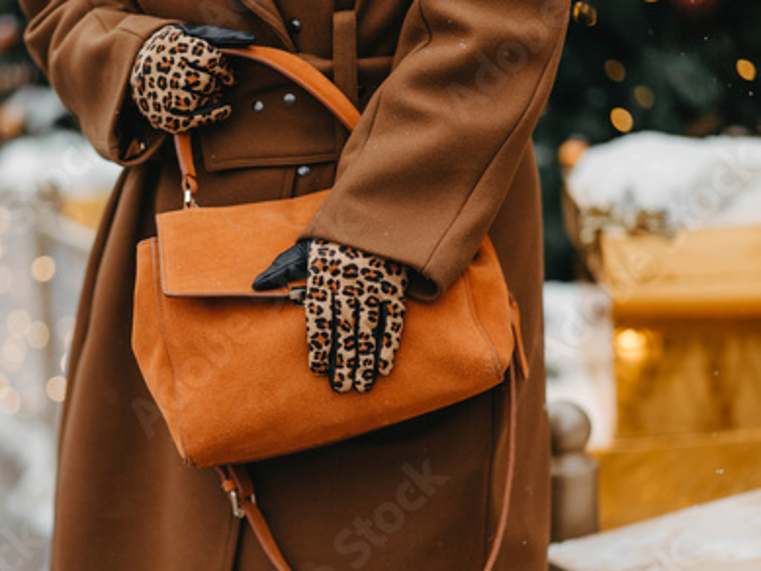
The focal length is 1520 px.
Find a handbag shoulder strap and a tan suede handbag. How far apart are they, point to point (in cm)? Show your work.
Handbag shoulder strap: pixel (284, 568), depth ~ 136.3 cm
Tan suede handbag: pixel (263, 341), depth ~ 127.8 cm
Gap across the image ~ 20.5 cm
Depth gap = 136.3 - 127.8 = 8.5 cm
Distance = sqrt(gap across the image**2 + depth gap**2) = sqrt(20.5**2 + 8.5**2) = 22.2 cm
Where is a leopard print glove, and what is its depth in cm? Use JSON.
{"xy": [353, 315], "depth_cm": 124.8}
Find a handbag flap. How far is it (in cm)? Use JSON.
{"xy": [227, 245], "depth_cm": 131.5}
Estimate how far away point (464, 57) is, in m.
1.270
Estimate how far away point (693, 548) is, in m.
1.634
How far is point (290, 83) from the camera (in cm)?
137.7
